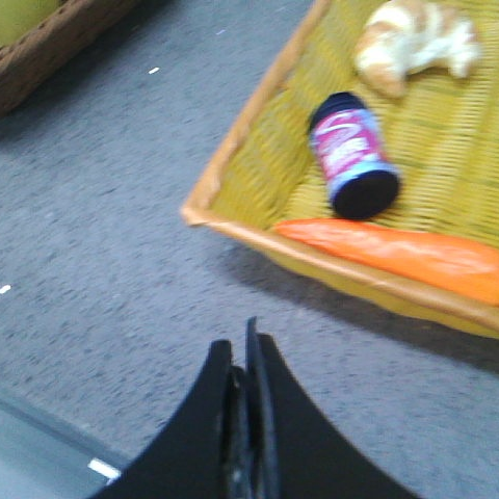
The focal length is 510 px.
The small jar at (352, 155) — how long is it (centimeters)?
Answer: It comes to about 9.0 centimeters.
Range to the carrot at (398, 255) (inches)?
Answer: I'd estimate 11.7 inches.
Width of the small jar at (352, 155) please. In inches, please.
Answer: 1.6 inches wide.
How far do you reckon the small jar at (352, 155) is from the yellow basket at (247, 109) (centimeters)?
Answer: Looks like 7.5 centimeters.
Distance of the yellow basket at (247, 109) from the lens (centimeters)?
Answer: I'd estimate 34.1 centimeters.
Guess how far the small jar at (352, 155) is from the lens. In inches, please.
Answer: Roughly 12.9 inches from the viewpoint.
